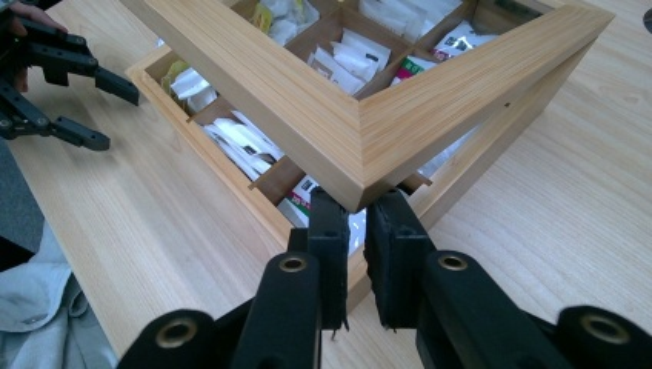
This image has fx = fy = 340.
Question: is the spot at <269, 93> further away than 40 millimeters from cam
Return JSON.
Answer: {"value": true}

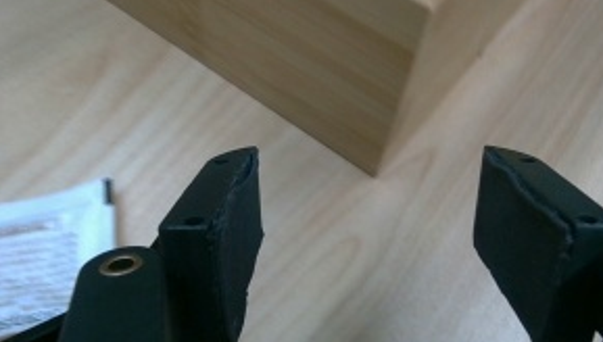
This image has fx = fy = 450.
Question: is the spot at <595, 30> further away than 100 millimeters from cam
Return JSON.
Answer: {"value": true}

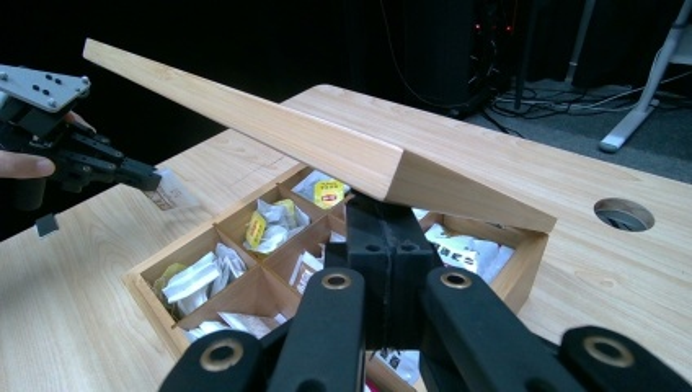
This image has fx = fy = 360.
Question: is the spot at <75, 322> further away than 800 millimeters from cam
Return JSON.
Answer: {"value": false}

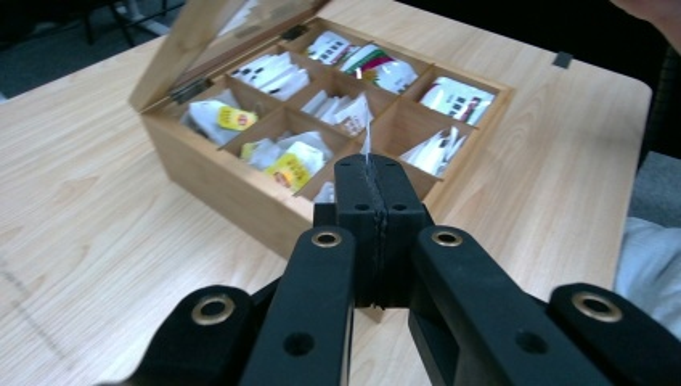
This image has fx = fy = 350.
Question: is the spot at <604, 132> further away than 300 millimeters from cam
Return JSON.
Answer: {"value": true}

